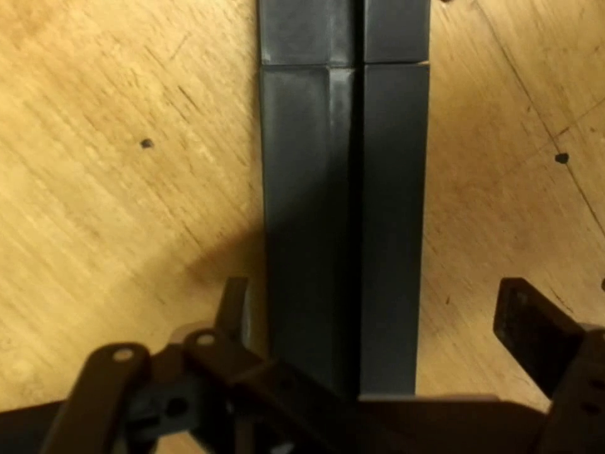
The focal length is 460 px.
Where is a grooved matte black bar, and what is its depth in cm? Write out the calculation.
Location: (396, 17)
Opposite edges: (363, 31), (428, 31)
Apparent span = 428 - 363 = 65 px
Physical span ~ 2.5 cm
Distance = focal length * physical span / apparent span = 460 * 2.5 / 65 = 17.7 cm
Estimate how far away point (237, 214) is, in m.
0.192
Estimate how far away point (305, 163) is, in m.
0.181
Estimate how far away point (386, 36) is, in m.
0.174
